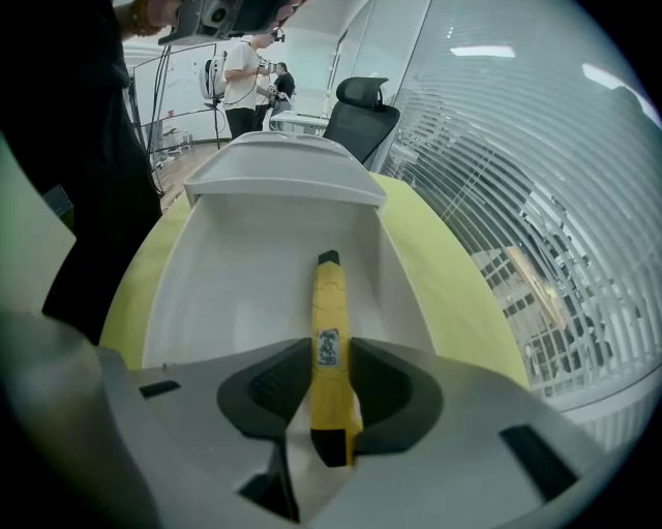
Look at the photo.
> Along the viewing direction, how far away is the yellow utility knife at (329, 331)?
About 4.3 inches.
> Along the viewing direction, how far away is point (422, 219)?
About 13.1 inches.
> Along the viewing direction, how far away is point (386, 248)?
About 5.4 inches.
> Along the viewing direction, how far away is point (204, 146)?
About 83.5 inches.
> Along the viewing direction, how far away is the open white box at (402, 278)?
About 4.7 inches.
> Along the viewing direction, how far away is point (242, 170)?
About 4.8 inches.
